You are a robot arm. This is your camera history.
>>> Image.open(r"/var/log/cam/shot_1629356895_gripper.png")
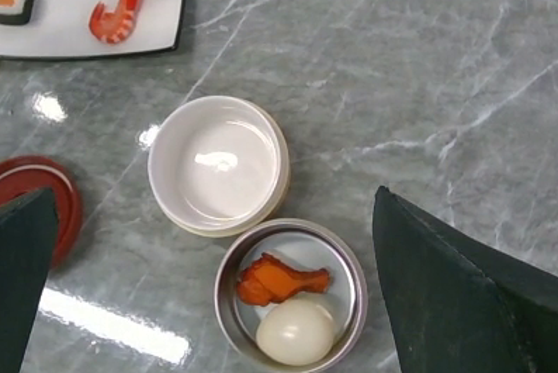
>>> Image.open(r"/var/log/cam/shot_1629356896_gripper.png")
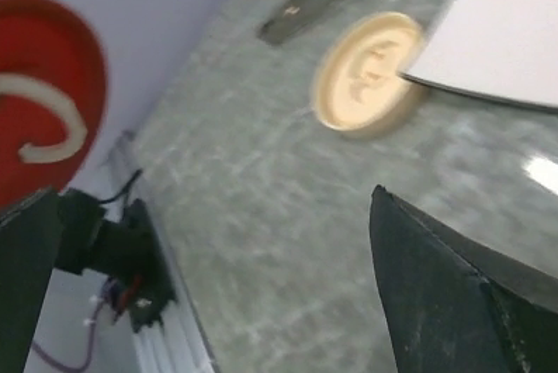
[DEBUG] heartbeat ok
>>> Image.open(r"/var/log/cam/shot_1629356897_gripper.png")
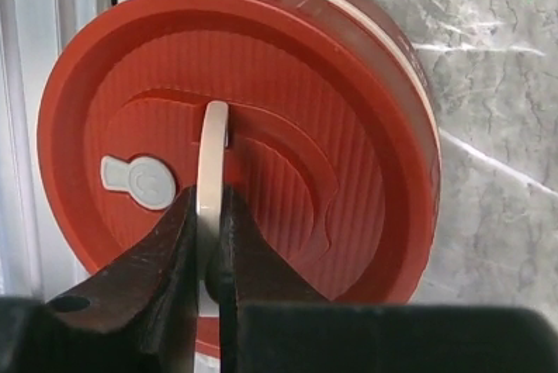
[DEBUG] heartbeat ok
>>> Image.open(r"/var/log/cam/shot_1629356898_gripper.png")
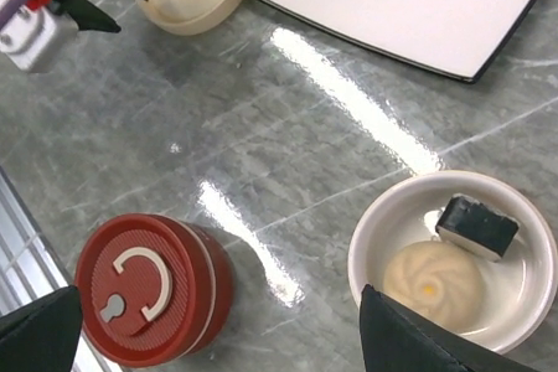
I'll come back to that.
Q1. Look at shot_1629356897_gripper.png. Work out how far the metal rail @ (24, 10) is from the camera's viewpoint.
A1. I'd estimate 8.9 in.

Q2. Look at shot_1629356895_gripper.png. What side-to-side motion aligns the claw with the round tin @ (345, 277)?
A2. My estimate is 3.8 in to the right.

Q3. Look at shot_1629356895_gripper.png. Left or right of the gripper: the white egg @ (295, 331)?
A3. The white egg @ (295, 331)? right.

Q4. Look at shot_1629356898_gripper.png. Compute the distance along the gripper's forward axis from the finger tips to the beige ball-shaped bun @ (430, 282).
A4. Around 3.4 in forward.

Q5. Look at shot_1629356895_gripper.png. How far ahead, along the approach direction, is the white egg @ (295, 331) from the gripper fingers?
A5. The white egg @ (295, 331): 2.7 in.

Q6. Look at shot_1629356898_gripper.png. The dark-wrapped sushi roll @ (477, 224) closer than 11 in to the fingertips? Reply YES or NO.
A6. YES

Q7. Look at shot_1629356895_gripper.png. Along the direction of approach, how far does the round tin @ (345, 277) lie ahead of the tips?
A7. About 4.5 in.

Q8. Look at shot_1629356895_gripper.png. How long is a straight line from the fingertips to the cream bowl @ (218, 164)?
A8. Around 13.2 in to the cream bowl @ (218, 164).

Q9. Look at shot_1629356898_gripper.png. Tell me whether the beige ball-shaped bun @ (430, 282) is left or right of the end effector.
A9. Right!

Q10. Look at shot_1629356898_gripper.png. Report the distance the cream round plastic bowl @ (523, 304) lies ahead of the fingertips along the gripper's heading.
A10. 2.8 in forward.

